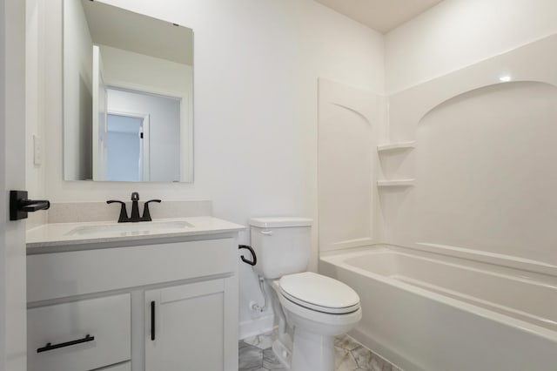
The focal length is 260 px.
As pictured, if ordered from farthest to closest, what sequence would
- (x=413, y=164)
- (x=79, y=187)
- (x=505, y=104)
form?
1. (x=413, y=164)
2. (x=505, y=104)
3. (x=79, y=187)

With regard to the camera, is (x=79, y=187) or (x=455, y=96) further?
(x=455, y=96)

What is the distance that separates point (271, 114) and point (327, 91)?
1.93ft

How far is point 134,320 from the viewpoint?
991 mm

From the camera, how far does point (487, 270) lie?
1.79m

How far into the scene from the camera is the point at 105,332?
3.06 feet

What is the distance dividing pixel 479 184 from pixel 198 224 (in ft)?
6.33

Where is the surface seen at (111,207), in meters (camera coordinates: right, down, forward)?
(-0.91, 0.12, 1.42)

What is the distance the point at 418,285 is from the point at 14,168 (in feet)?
8.10

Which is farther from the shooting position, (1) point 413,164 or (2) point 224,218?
(1) point 413,164

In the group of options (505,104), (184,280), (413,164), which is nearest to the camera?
(184,280)

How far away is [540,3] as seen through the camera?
1.61m

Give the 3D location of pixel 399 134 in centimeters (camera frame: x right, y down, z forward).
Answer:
(112, -47, 240)

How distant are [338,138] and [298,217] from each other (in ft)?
2.57

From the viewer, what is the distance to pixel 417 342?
1418 mm

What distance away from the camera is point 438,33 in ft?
7.02

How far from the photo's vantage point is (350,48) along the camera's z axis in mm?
2355

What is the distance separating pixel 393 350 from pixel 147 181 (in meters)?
1.76

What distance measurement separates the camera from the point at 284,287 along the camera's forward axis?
1397 mm

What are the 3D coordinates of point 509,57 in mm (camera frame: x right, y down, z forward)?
(1506, -831, 1690)

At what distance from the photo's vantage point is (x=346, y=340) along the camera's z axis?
1.78 metres

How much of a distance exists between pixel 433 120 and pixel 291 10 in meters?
1.45
